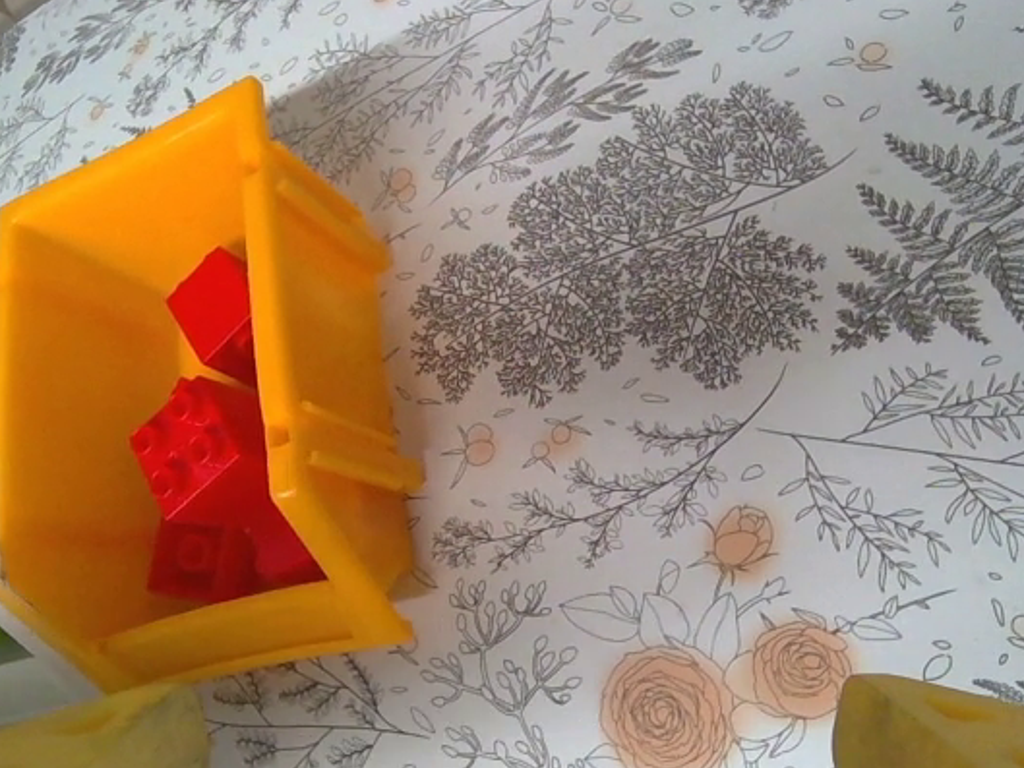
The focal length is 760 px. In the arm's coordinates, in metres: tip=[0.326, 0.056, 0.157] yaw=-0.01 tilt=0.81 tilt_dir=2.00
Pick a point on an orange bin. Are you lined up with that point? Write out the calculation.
Orange bin: at (335, 428)
Where the gripper would land if lowered vertically: (716, 671)
Offset right in the picture ≈ -0.093 m
Offset up in the picture ≈ 0.069 m
Picture right, in the arm's axes = (cos(yaw), sin(yaw)) = (cos(-0.01), sin(-0.01)) = (1.000, -0.010)
Picture up, in the arm's axes = (-sin(yaw), cos(yaw)) = (0.010, 1.000)
Move = offset right × picture right + offset up × picture up = -0.093 × (1.000, -0.010) + 0.069 × (0.010, 1.000) = (-0.092, 0.070) m
Goal = tip + move = (0.326, 0.056) + (-0.092, 0.070) = (0.234, 0.126) m
Distance to move = √((-0.092)² + 0.070²) = 0.116 m
Lined up (within 0.02 m)? 0.116 ≥ 0.02, so no
